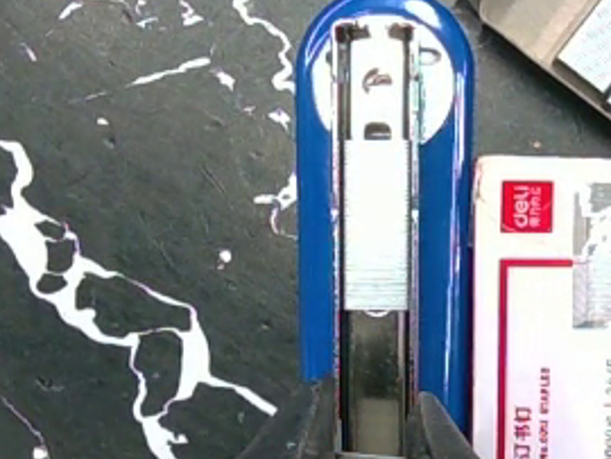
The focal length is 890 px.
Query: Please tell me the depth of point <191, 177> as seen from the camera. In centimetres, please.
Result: About 19.6cm.
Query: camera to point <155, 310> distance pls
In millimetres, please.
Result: I'd say 197mm.
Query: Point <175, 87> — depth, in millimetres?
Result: Looks like 196mm.
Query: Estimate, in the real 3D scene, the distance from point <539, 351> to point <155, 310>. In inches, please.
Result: The distance is about 3.3in.
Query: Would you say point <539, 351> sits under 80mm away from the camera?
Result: No
